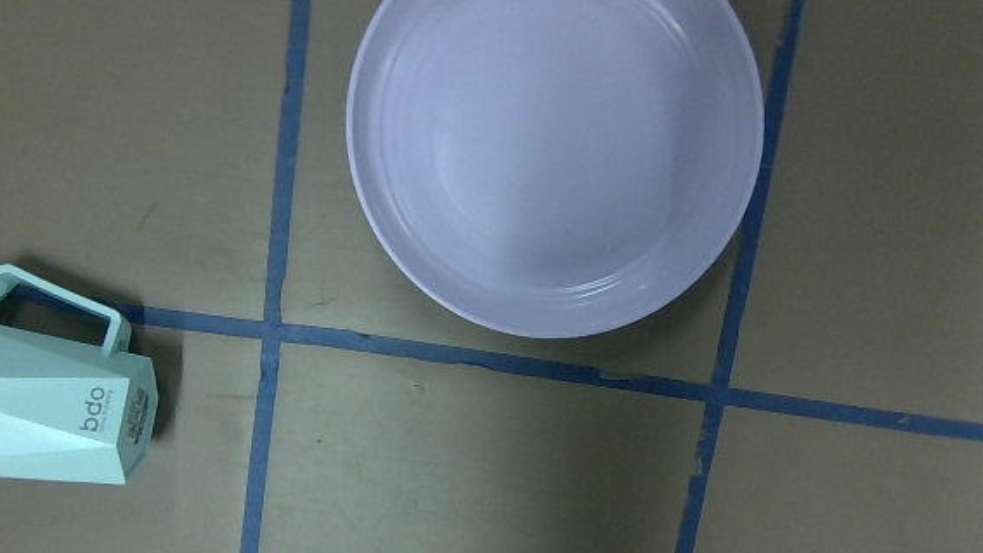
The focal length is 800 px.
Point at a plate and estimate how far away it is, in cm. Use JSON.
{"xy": [557, 92], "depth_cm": 40.4}
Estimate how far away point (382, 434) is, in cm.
44.2
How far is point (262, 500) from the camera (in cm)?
45.0
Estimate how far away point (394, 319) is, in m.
0.430
